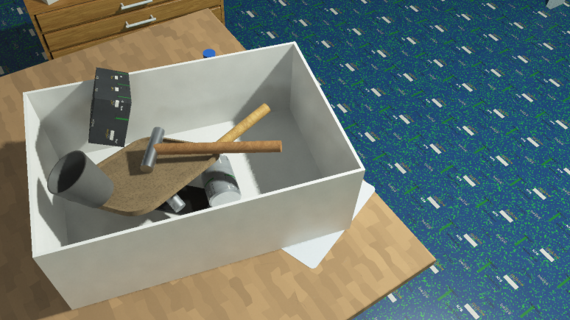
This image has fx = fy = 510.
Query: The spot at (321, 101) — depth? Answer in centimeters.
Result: 111.2 cm
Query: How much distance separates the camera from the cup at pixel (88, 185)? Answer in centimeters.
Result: 92.1 cm
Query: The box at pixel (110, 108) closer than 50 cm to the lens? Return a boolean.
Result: false
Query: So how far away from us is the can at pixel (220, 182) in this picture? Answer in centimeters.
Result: 112.1 cm
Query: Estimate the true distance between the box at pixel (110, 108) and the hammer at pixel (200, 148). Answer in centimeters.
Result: 20.1 cm
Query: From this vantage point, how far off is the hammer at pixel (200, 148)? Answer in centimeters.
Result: 107.8 cm
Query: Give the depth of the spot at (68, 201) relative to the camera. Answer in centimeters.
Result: 116.6 cm
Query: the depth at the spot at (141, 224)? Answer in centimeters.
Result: 113.5 cm
